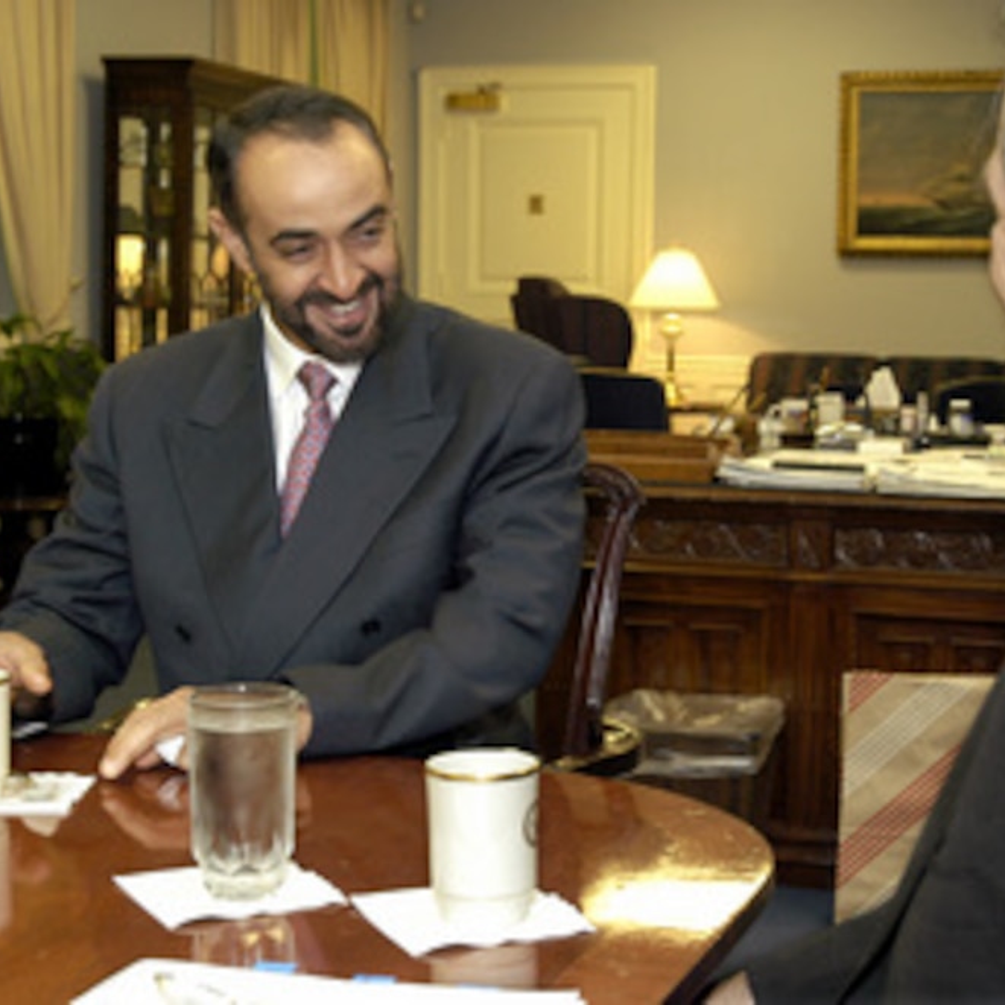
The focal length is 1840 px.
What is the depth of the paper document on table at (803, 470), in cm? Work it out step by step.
Opposite edges: (715, 470), (872, 475)
Real span ≈ 34.9 cm
Span in pixels = √((872 - 715)² + (475 - 470)²) = 157 px
Depth = focal length × real span / span in pixels = 1840 × 34.9 / 157 = 409.0 cm
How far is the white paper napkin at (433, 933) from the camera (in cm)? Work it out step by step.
Opposite edges: (350, 897), (593, 930)
Real span ≈ 17.5 cm
Span in pixels = √((593 - 350)² + (930 - 897)²) = 245 px
Depth = focal length × real span / span in pixels = 1840 × 17.5 / 245 = 131.4 cm
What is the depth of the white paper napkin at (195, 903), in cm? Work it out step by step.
Opposite edges: (114, 877), (347, 900)
Real span ≈ 17.3 cm
Span in pixels = √((347 - 114)² + (900 - 877)²) = 234 px
Depth = focal length × real span / span in pixels = 1840 × 17.3 / 234 = 136.0 cm
